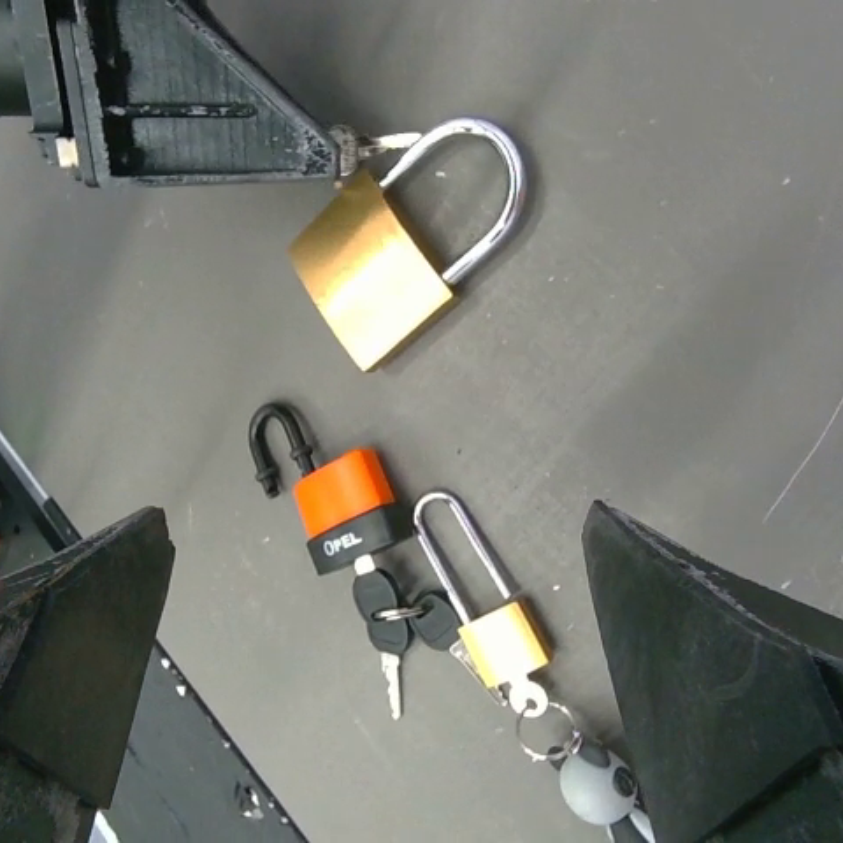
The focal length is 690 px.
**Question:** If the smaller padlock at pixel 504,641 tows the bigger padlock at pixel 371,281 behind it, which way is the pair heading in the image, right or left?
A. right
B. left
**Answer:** A. right

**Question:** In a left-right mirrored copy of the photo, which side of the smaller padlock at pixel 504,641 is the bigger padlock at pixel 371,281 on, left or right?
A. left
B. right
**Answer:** B. right

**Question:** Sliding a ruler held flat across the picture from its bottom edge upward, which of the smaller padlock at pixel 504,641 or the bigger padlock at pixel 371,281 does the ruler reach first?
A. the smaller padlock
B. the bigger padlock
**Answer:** A. the smaller padlock

